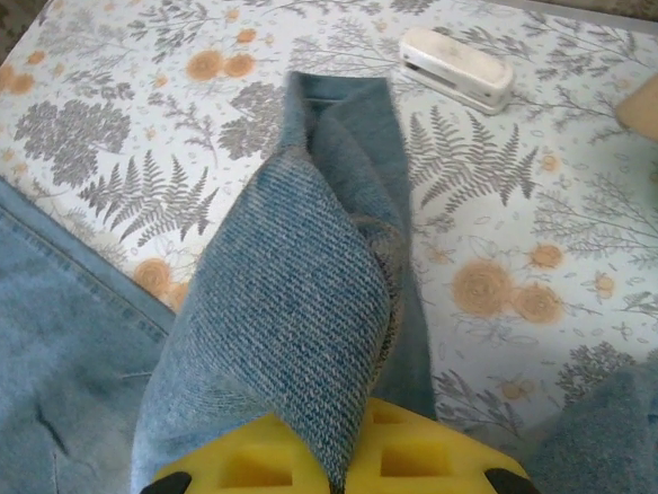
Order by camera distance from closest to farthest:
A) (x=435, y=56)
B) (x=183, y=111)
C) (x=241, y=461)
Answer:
1. (x=241, y=461)
2. (x=435, y=56)
3. (x=183, y=111)

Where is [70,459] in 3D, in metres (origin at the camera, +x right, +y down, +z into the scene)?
(-0.220, 0.180, 0.368)

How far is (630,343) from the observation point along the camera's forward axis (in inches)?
12.16

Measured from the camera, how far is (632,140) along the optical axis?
354 mm

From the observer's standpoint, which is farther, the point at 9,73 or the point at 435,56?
the point at 9,73

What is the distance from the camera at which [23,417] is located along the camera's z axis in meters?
0.39

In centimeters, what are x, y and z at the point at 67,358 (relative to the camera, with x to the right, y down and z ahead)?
(-24.0, 10.2, 39.9)

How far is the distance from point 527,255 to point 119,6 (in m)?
0.55

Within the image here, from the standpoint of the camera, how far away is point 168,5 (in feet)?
1.70

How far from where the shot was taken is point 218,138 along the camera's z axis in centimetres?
44.2

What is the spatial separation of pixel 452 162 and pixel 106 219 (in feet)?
1.11

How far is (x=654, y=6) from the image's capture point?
1.289ft

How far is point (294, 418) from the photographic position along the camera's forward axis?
7.1 centimetres

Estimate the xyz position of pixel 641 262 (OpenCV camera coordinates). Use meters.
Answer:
(0.234, 0.011, 0.324)

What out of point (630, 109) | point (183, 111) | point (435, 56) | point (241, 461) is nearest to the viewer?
point (241, 461)

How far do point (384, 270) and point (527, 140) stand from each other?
0.35 metres

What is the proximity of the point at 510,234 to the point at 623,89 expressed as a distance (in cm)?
16.2

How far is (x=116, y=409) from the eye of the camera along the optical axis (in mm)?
373

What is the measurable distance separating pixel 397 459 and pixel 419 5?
471mm

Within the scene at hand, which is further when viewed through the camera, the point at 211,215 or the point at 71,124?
the point at 71,124

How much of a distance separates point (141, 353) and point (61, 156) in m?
0.25

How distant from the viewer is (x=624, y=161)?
0.35 metres

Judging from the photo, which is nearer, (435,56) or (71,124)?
(435,56)
